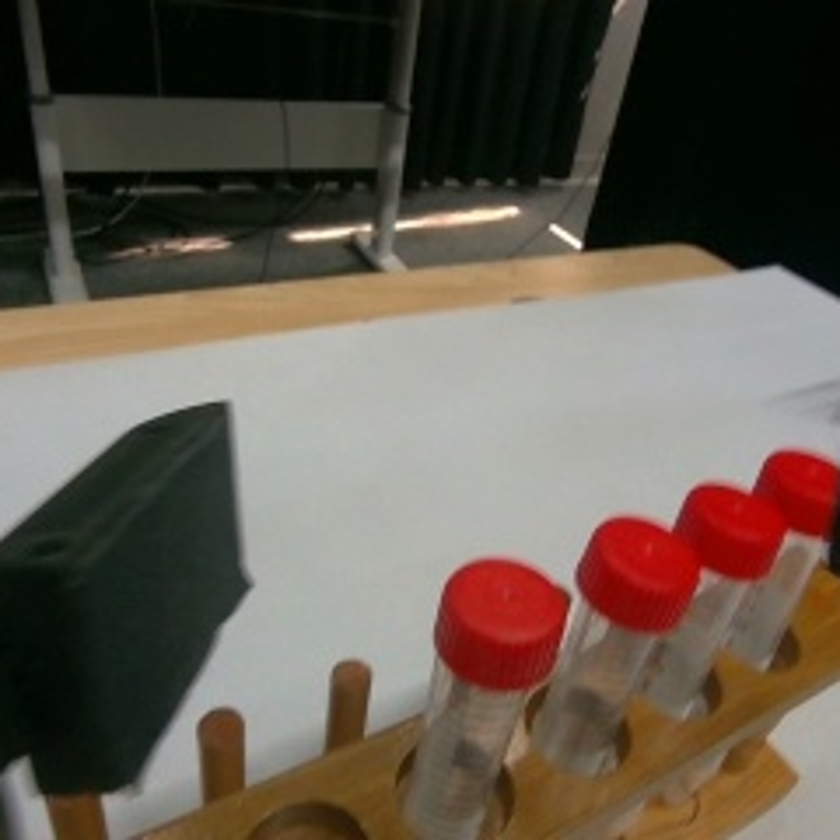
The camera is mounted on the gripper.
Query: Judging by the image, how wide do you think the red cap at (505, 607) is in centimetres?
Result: 2.0 cm
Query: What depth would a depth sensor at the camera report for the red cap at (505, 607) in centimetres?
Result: 12.3 cm
